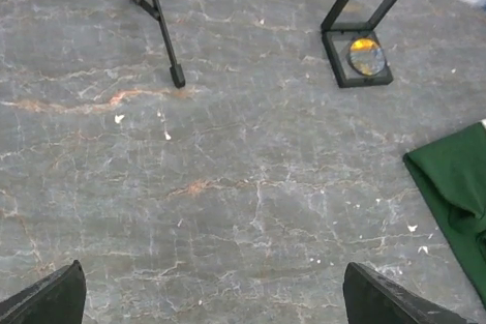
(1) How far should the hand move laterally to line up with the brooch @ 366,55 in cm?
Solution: Right 17.0 centimeters
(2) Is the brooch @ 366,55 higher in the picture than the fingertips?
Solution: Yes
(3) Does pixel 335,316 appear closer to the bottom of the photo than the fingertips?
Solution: Yes
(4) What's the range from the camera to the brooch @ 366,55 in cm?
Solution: Roughly 50.2 centimeters
